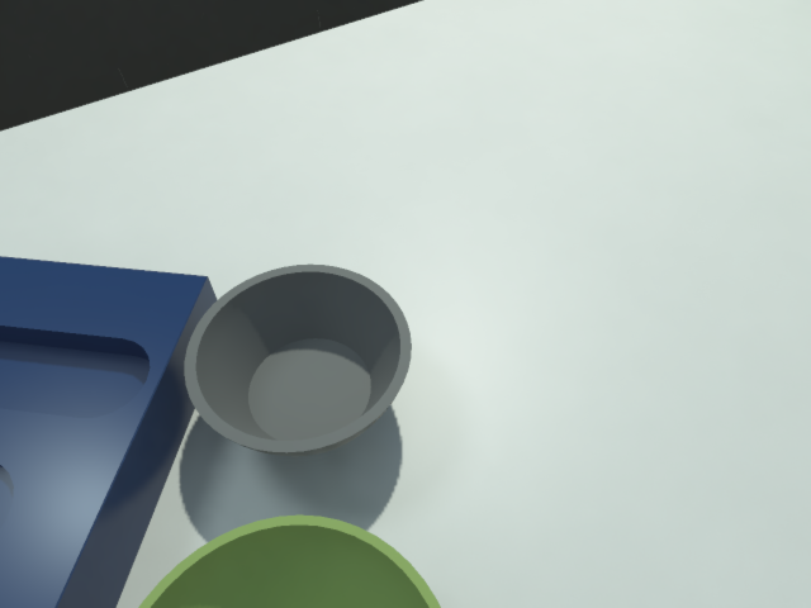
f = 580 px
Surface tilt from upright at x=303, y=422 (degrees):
90°
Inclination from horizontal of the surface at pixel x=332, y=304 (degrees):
67°
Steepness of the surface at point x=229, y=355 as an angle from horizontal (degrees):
66°
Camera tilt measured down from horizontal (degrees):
51°
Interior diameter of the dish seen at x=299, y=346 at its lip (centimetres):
8.2 cm
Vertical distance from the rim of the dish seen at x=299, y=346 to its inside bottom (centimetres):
3.3 cm
